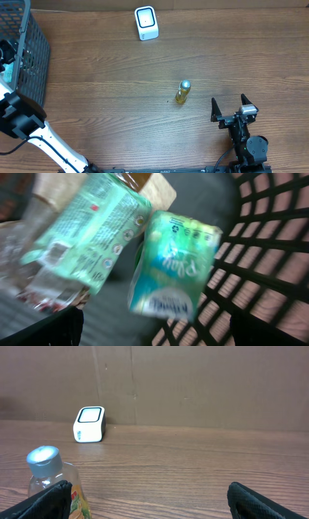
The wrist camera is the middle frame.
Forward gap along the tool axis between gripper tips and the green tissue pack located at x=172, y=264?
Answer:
1.0in
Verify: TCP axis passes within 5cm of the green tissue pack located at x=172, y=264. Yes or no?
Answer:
Yes
